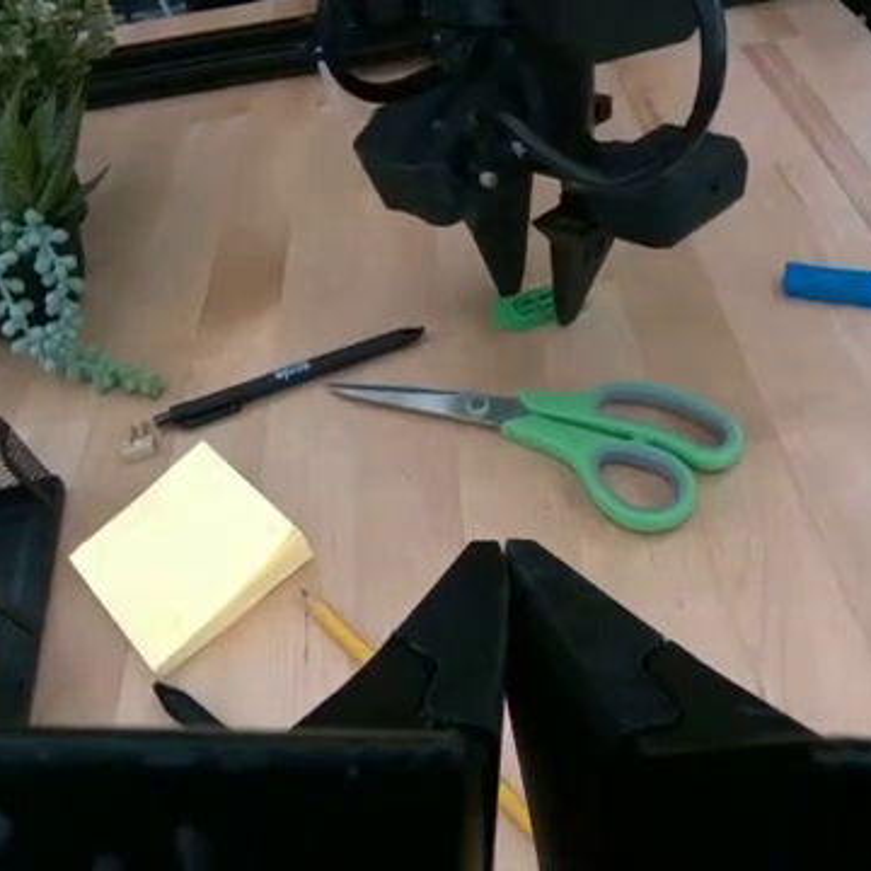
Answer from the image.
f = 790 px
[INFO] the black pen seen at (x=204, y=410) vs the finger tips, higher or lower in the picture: Higher.
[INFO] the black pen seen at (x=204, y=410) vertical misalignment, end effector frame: Down: 2.5 inches.
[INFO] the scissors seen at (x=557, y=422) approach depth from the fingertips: 9.5 inches.
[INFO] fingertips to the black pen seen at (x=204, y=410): 12.3 inches.
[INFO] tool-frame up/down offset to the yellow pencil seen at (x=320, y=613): Down: 4.6 inches.
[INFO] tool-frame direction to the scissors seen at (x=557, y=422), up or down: Down.
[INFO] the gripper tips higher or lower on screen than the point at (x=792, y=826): Higher.
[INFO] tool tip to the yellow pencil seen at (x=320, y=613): 8.5 inches.
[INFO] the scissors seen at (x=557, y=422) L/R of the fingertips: Right.
